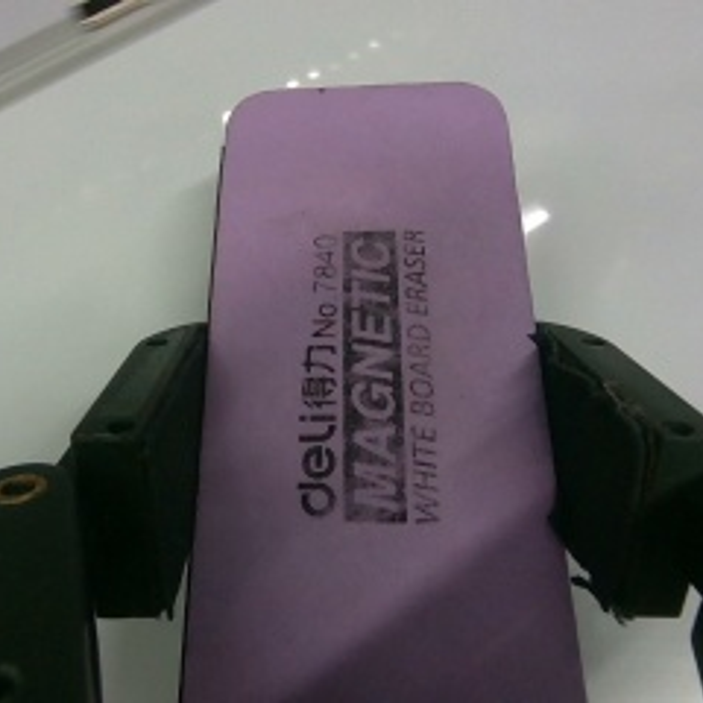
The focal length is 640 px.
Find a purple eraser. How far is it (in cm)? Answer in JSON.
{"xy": [382, 590], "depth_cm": 7.7}
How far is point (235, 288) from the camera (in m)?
0.093
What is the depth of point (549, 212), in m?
0.135
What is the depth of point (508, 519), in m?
0.080
